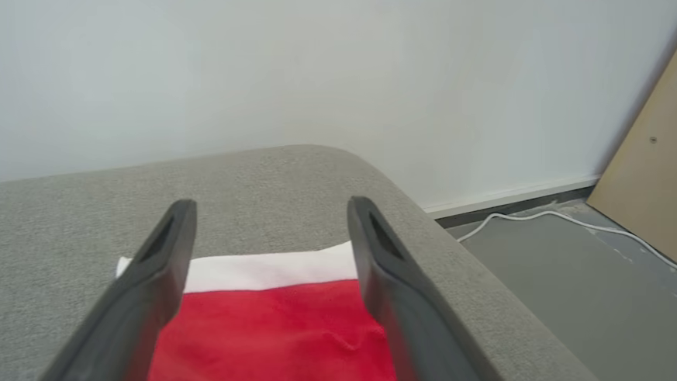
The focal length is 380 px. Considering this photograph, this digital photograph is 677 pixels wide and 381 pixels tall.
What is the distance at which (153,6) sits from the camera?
1.237ft

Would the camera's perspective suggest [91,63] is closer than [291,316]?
No

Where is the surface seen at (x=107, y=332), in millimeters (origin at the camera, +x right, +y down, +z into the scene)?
(-41, 25, 63)

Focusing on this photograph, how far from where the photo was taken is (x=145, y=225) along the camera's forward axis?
0.892 ft

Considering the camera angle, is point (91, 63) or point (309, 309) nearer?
point (309, 309)

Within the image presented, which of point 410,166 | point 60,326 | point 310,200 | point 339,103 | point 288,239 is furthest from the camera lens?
point 410,166

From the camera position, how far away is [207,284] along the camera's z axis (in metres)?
0.241

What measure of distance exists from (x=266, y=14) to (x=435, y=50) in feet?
0.885

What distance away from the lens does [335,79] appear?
532mm

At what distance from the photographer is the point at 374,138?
627 millimetres

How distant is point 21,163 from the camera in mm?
397

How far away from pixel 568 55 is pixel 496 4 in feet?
0.741

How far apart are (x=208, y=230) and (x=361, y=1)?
364 millimetres

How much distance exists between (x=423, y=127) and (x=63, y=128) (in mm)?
531

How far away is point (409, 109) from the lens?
624 mm

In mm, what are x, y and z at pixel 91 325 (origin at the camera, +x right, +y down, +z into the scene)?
(-44, 24, 63)

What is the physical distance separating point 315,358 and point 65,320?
140 millimetres

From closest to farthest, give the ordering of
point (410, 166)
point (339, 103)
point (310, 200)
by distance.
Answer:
point (310, 200) < point (339, 103) < point (410, 166)

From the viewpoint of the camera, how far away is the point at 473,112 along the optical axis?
2.271 feet

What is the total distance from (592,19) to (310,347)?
76.8 cm

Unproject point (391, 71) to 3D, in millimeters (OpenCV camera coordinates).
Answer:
(77, -175, 567)

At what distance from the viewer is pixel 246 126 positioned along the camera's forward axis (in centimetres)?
50.9

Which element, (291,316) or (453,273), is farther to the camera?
(453,273)
